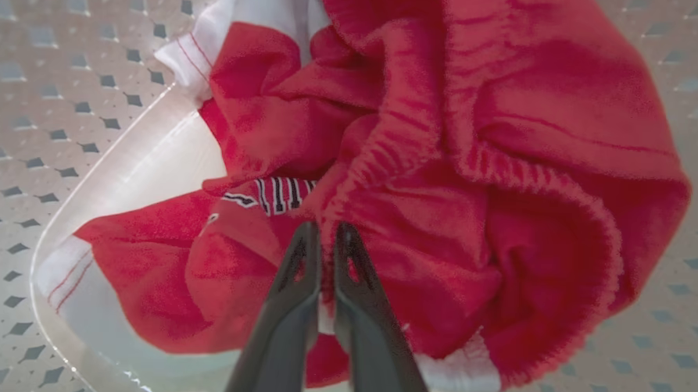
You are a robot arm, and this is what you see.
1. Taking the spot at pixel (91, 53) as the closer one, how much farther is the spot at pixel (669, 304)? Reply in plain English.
Subtracting the depth of the spot at pixel (91, 53) from that of the spot at pixel (669, 304) gives 4.4 cm.
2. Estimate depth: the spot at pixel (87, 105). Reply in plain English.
Relative to the camera, the spot at pixel (87, 105) sits at a depth of 11.8 cm.
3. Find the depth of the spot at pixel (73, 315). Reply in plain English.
The distance between the lens and the spot at pixel (73, 315) is 12.8 cm.
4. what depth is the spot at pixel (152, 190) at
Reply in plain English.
From the lens, the spot at pixel (152, 190) is about 15.6 cm away.
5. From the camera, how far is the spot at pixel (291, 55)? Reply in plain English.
The distance between the lens and the spot at pixel (291, 55) is 14.0 cm.
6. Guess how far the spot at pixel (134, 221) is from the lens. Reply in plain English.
The depth of the spot at pixel (134, 221) is 13.4 cm.
